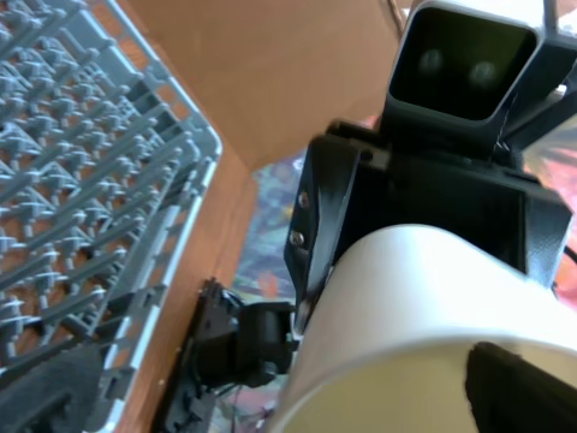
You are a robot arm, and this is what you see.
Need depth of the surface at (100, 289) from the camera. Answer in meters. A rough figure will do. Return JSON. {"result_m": 0.43}
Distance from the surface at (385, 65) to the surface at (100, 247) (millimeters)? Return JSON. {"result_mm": 637}
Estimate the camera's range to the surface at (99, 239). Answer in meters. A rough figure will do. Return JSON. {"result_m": 0.46}
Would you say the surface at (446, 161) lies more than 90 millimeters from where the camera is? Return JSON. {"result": true}
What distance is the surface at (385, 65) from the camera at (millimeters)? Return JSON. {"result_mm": 794}
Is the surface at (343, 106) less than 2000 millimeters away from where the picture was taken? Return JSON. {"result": true}
